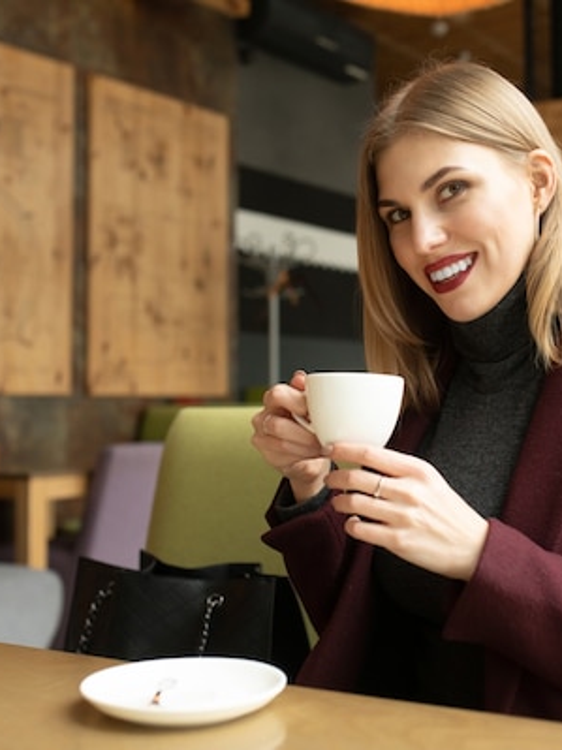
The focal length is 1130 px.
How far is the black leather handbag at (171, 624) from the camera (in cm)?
134.6
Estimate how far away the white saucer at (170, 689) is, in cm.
88.7
